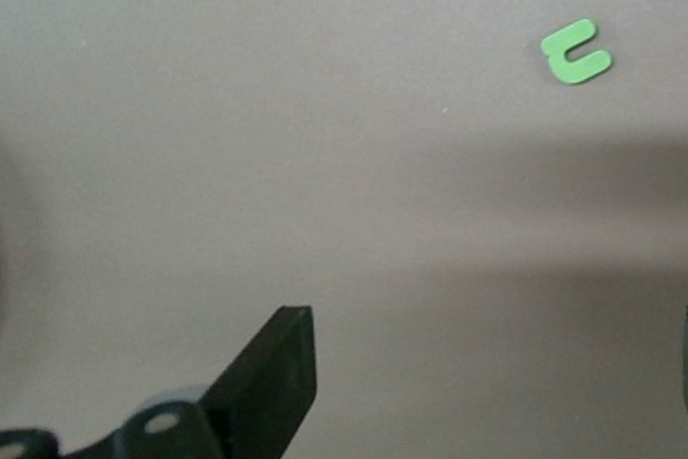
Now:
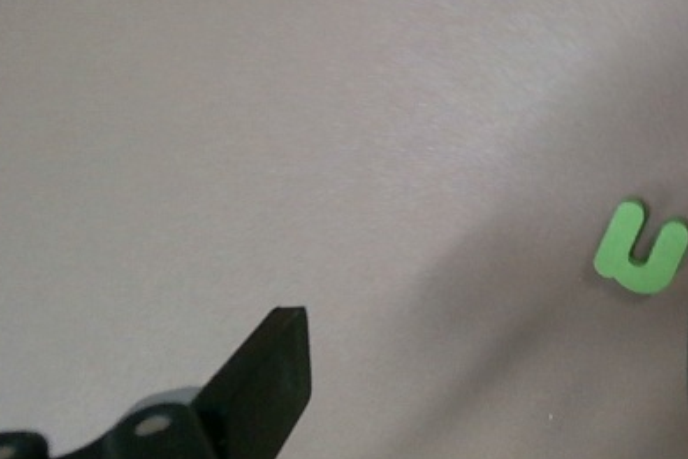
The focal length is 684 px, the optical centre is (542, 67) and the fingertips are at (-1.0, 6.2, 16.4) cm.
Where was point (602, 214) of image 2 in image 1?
[567, 18]
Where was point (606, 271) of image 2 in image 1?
[545, 50]
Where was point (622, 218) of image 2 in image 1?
[577, 27]
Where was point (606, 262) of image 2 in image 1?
[549, 45]
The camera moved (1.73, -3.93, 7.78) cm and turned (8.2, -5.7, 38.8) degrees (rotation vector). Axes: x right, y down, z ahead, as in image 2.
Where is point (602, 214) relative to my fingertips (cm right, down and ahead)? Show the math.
Same point in image 1: (567, 18)
Lens distortion: small
With the camera's turn undone = (567, 18) rotated by (-8.2, 5.7, -38.8) degrees = (626, 82)
Shift in y = 82 - 214 = -132 px
Pixels from centre = 82 - 67 = 15 px
Depth = (focal length · move down - pixels from centre · move ahead) / shift = (684 · (-3.93) - 15 · 7.78) / (-132) = (-2688.12 - 116.7) / (-132) = -2804.82 / (-132) = 21.2 cm
Right of the camera = (x - centre x) · depth / focal length = (602 - 542) · 21.2 / 684 = 1.9 cm
Down from the camera = (y - centre y) · depth / focal length = (214 - 67) · 21.2 / 684 = 4.6 cm
From the fingertips = (right, down, depth) - fingertips = (1.9, 4.6, 21.2) - (-1.0, 6.2, 16.4) = (2.9, -1.6, 4.8) cm
Between the fingers? no
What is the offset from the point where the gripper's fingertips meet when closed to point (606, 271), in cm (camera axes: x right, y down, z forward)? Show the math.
Same point in image 1: (545, 50)
Lens distortion: small
With the camera's turn undone = (545, 50) rotated by (-8.2, 5.7, -38.8) degrees = (629, 121)
Shift in y = 121 - 271 = -150 px
Pixels from centre = 121 - 67 = 54 px
Depth = (focal length · move down - pixels from centre · move ahead) / shift = (684 · (-3.93) - 54 · 7.78) / (-150) = (-2688.12 - 420.12) / (-150) = -3108.24 / (-150) = 20.7 cm
Right of the camera = (x - centre x) · depth / focal length = (606 - 542) · 20.7 / 684 = 1.9 cm
Down from the camera = (y - centre y) · depth / focal length = (271 - 67) · 20.7 / 684 = 6.2 cm
From the fingertips = (right, down, depth) - fingertips = (1.9, 6.2, 20.7) - (-1.0, 6.2, 16.4) = (2.9, 0.0, 4.3) cm
Between the fingers? no
